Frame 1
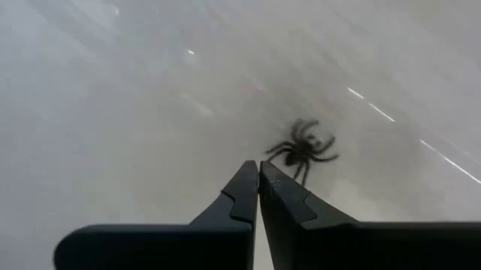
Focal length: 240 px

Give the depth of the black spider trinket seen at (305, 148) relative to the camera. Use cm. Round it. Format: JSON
{"value_cm": 12}
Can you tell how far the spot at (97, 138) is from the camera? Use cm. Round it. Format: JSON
{"value_cm": 14}
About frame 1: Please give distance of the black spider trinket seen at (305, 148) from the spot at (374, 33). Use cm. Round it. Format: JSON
{"value_cm": 6}
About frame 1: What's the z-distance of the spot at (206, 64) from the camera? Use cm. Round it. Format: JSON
{"value_cm": 12}
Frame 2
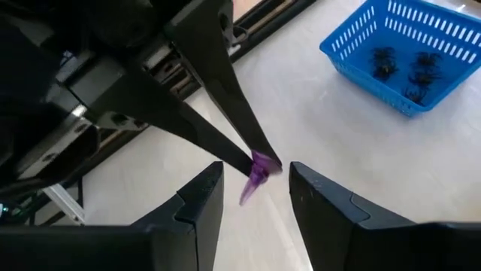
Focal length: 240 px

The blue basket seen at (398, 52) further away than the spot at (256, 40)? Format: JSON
{"value": false}
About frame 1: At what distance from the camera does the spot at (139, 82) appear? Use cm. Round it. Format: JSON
{"value_cm": 13}
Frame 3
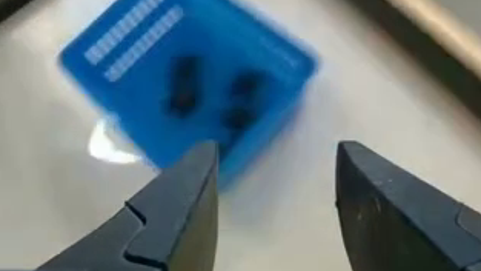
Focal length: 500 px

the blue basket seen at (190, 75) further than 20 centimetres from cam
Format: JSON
{"value": true}
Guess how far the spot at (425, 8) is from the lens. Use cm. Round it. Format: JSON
{"value_cm": 34}
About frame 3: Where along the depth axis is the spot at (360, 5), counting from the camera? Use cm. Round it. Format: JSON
{"value_cm": 37}
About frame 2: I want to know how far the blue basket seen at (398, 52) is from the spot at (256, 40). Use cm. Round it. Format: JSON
{"value_cm": 24}
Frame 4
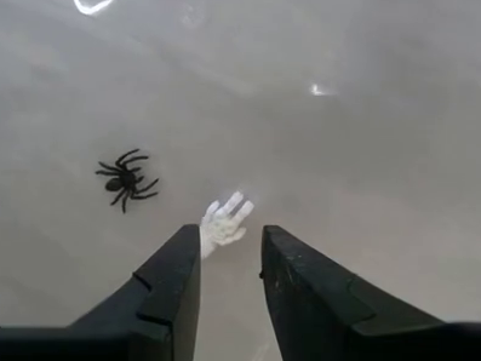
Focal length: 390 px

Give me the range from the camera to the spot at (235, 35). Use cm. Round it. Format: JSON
{"value_cm": 15}
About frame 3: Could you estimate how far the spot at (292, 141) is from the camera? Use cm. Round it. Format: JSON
{"value_cm": 34}
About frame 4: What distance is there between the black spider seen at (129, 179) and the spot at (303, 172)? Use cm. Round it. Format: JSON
{"value_cm": 8}
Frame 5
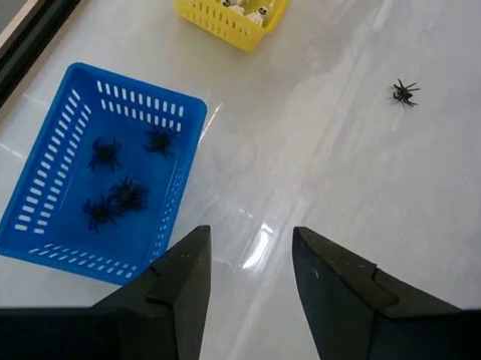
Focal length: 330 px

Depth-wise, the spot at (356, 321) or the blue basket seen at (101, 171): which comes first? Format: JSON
{"value": "spot at (356, 321)"}
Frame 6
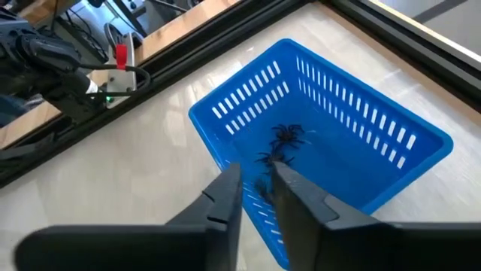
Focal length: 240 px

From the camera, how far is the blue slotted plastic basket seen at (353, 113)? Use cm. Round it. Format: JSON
{"value_cm": 19}
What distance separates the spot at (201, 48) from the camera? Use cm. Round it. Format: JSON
{"value_cm": 36}
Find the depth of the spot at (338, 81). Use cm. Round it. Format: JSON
{"value_cm": 18}
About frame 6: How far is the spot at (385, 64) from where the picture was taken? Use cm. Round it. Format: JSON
{"value_cm": 24}
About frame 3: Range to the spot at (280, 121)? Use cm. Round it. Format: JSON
{"value_cm": 32}
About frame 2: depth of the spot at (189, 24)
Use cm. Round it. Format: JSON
{"value_cm": 9}
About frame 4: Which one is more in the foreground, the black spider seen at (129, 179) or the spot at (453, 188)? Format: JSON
{"value": "spot at (453, 188)"}
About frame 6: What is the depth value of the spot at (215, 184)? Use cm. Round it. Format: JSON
{"value_cm": 8}
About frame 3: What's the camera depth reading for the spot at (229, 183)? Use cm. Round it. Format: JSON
{"value_cm": 34}
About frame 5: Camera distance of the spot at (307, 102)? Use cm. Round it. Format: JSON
{"value_cm": 35}
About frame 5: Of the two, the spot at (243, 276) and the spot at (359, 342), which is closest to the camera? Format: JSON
{"value": "spot at (359, 342)"}
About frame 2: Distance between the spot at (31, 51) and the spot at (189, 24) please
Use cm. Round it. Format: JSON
{"value_cm": 6}
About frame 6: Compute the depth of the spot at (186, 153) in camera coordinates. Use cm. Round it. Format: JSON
{"value_cm": 28}
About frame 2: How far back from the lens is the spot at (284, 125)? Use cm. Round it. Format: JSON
{"value_cm": 37}
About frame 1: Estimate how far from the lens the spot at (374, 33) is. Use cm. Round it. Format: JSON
{"value_cm": 11}
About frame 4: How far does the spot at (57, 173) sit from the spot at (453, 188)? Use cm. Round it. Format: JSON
{"value_cm": 18}
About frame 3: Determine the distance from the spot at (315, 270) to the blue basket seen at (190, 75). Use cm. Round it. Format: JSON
{"value_cm": 17}
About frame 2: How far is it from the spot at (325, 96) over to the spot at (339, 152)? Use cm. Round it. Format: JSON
{"value_cm": 9}
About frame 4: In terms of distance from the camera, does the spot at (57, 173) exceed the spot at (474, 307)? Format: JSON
{"value": true}
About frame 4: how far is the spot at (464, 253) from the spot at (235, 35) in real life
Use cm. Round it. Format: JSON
{"value_cm": 12}
